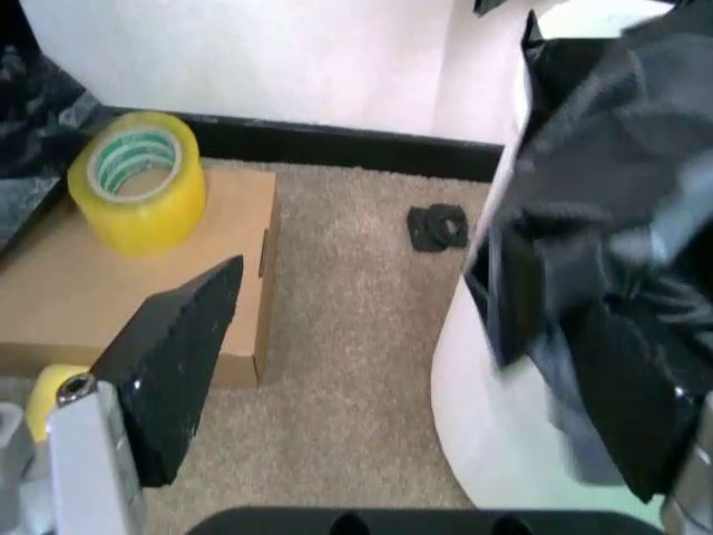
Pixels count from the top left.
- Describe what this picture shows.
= A gripper's view of a carpeted floor with a yellow roll of tape on a cardboard box at the left and a white container with black plastic over it at the right.
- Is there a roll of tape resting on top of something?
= Yes, there is.
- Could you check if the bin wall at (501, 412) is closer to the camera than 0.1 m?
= No.
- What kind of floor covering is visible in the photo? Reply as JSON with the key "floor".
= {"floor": "carpet"}
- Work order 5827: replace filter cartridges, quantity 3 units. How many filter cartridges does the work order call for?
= The work order calls for 3 units.
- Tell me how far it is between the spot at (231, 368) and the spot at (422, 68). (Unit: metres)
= 0.328
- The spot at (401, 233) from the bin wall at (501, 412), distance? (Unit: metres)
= 0.267
